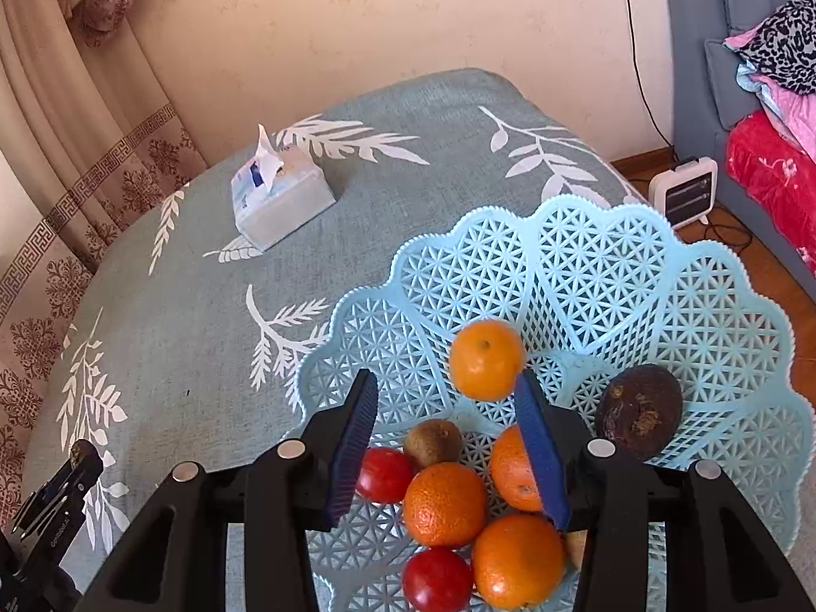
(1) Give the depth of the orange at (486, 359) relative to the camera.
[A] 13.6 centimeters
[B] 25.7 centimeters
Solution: [A]
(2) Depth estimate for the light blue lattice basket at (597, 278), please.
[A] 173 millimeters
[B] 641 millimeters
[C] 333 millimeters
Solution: [A]
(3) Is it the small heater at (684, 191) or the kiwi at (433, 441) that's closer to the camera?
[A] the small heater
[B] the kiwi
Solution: [B]
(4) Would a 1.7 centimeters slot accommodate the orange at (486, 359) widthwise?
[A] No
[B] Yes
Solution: [A]
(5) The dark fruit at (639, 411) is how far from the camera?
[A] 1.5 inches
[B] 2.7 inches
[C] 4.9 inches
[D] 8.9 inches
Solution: [C]
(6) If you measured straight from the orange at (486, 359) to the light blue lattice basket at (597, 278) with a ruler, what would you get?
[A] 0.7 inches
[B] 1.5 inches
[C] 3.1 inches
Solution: [C]
